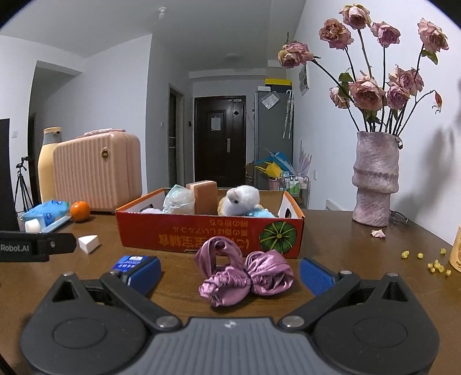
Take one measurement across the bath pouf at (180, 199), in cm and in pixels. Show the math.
Actual size ~ 5.9 cm
Endpoints: (164, 199), (195, 200)
Size in pixels = sqrt((195 - 164)**2 + (200 - 199)**2) = 31 px
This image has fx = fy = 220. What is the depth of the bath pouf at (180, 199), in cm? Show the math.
Depth = focal length * actual size / size in pixels = 220 * 5.9 / 31 = 41.9 cm
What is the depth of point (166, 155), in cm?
348.0
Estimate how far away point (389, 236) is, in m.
0.41
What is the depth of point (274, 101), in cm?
282.7
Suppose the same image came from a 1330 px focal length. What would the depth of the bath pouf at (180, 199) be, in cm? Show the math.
Depth = focal length * actual size / size in pixels = 1330 * 5.9 / 31 = 253.1 cm
